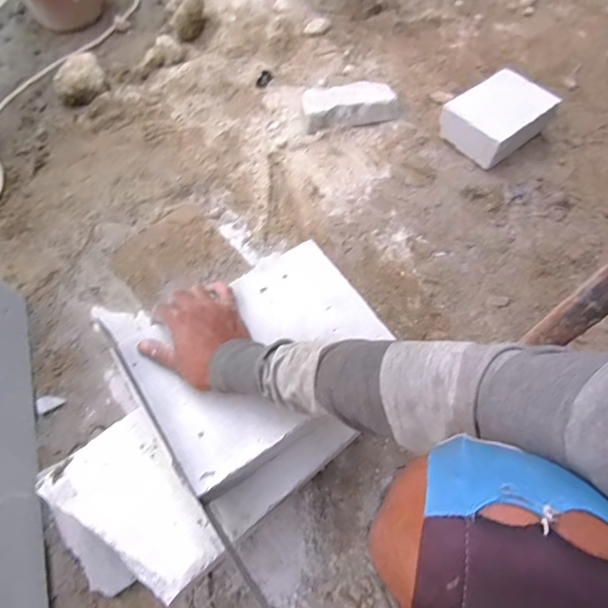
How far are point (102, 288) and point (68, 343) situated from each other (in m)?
0.111

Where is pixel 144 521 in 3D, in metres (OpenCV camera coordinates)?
(-0.178, 0.243, 0.495)

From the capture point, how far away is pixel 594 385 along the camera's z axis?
0.800 feet

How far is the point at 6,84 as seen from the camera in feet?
3.960

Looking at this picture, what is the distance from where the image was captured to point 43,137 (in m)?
1.097

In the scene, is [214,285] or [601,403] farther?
[214,285]

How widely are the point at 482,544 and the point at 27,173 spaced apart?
3.740 feet

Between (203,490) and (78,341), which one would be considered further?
(78,341)

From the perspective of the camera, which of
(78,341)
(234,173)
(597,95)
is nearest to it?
(78,341)

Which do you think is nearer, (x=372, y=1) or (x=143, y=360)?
(x=143, y=360)

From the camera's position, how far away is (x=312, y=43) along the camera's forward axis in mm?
1176

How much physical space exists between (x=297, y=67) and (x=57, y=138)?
61.5 cm

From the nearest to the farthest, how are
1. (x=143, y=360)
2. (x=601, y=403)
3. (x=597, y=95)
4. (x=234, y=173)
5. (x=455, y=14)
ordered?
1. (x=601, y=403)
2. (x=143, y=360)
3. (x=234, y=173)
4. (x=597, y=95)
5. (x=455, y=14)

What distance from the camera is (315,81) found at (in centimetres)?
109.0

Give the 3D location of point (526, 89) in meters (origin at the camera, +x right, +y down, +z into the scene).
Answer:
(0.465, -0.449, 0.929)

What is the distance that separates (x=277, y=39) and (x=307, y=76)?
198mm

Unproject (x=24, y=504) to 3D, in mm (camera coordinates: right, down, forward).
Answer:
(-380, 272, 604)

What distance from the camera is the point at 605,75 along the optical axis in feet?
3.516

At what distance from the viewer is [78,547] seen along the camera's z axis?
60.2cm

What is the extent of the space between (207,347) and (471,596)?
341 mm

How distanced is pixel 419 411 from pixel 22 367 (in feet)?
2.229

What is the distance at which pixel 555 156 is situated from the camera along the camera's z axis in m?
0.941

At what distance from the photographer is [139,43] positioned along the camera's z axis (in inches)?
51.31
